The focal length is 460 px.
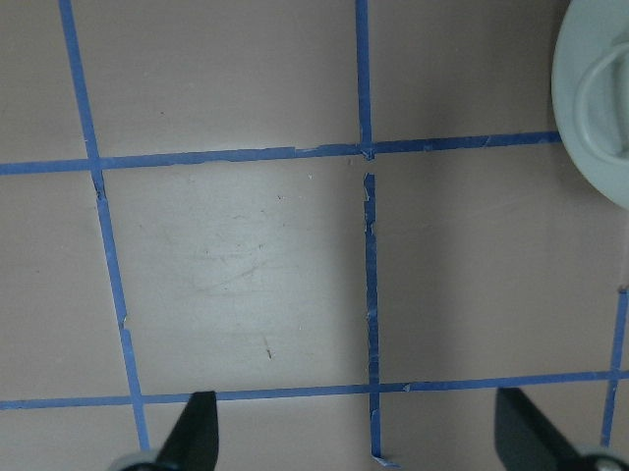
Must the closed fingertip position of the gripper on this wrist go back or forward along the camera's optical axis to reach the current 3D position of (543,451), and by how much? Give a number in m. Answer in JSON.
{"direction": "back", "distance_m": 0.048}

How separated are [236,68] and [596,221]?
0.347 m

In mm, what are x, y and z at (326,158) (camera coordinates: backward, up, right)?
(-400, 69, 8)

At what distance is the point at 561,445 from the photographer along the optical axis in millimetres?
111

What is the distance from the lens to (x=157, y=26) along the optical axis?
14.65 inches

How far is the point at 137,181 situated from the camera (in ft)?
1.331

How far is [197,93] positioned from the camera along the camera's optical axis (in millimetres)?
386

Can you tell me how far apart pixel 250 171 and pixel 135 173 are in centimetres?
10.2

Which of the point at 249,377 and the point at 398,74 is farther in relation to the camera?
the point at 249,377

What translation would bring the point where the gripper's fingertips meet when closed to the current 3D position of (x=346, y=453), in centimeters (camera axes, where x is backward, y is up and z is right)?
(-32.1, -17.2, 1.8)

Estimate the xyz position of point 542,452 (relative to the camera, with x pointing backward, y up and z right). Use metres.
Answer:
(-0.114, -0.054, 0.056)

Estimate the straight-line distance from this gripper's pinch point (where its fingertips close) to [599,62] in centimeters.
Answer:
24.5

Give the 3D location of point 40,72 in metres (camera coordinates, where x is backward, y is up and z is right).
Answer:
(-0.382, 0.139, -0.232)

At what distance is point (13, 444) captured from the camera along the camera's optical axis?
479 millimetres

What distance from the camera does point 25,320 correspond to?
0.442 m

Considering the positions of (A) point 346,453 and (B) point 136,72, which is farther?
(A) point 346,453

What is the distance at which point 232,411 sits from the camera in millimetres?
468

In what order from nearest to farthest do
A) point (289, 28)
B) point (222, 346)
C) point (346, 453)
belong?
1. point (289, 28)
2. point (222, 346)
3. point (346, 453)

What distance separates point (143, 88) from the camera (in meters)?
0.385

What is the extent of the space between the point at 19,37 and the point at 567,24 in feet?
1.424

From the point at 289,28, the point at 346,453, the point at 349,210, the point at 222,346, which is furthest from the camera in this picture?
the point at 346,453

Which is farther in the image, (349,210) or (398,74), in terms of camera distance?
(349,210)

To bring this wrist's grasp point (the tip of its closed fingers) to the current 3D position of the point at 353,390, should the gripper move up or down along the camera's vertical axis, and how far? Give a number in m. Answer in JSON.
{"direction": "down", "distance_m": 0.097}

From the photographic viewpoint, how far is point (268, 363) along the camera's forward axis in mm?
454

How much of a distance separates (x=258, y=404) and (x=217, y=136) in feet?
0.884

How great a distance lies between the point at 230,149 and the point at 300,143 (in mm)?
61

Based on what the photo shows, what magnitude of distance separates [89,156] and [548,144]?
40.1 cm
